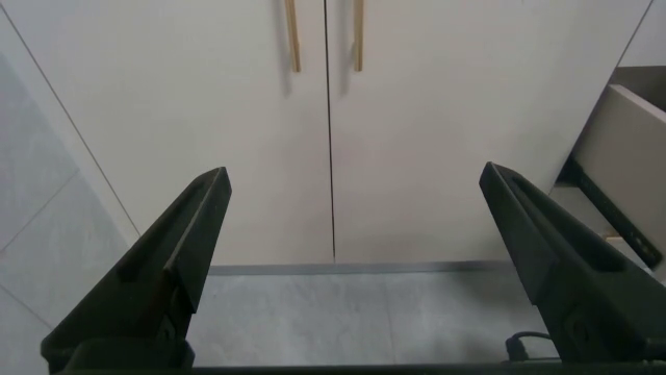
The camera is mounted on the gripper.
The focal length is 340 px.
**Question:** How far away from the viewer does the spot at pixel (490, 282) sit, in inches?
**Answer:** around 29.8 in

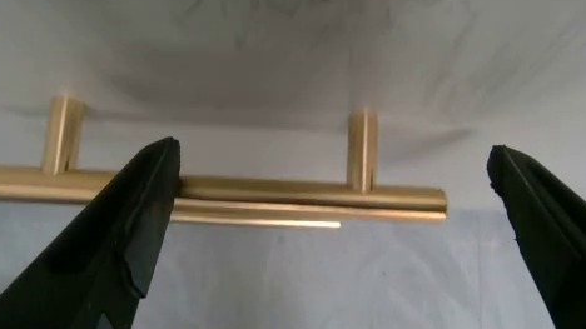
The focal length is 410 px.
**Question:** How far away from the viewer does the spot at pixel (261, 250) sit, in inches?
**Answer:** around 20.5 in

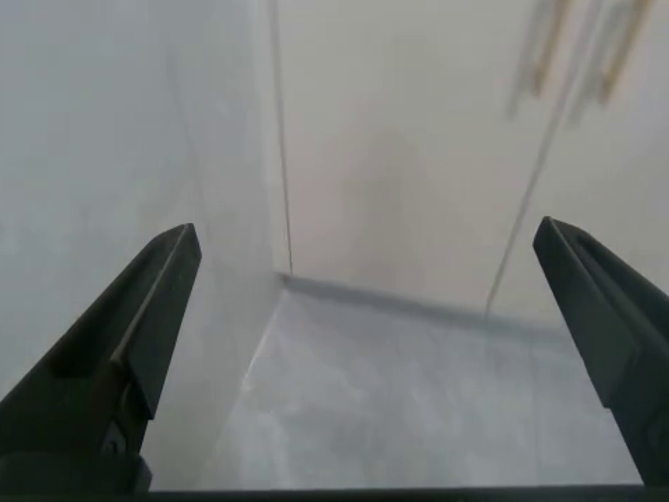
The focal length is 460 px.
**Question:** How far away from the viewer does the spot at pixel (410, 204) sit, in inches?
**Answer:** around 26.8 in

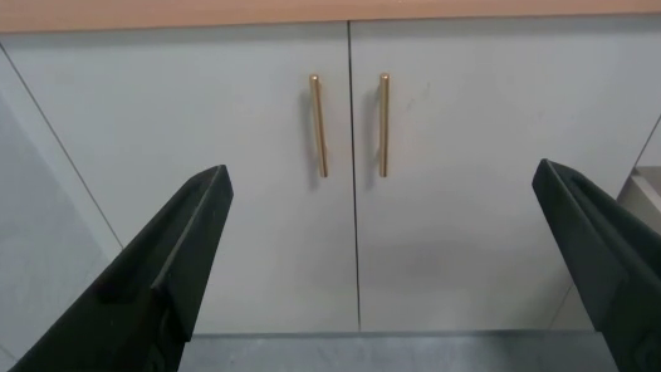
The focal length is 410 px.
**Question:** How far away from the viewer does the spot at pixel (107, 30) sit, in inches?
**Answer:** around 16.1 in

